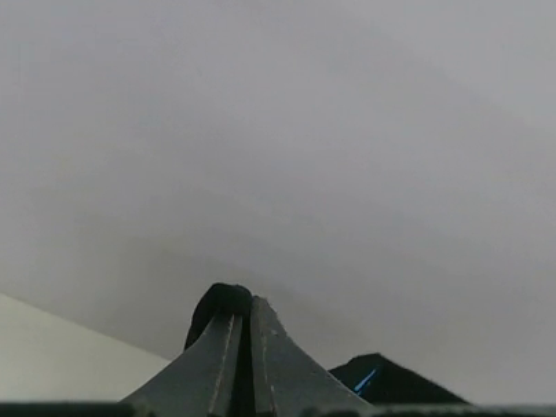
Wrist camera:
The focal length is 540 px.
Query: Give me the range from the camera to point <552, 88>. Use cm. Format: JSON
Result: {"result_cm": 51.7}
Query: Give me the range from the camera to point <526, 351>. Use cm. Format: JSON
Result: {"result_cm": 75.3}
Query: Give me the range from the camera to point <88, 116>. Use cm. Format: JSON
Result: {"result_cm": 55.7}
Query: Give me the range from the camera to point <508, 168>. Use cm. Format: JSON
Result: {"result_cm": 57.1}
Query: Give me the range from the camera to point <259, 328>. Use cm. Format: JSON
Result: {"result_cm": 11.5}
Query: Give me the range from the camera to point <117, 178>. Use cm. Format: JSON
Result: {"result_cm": 60.7}
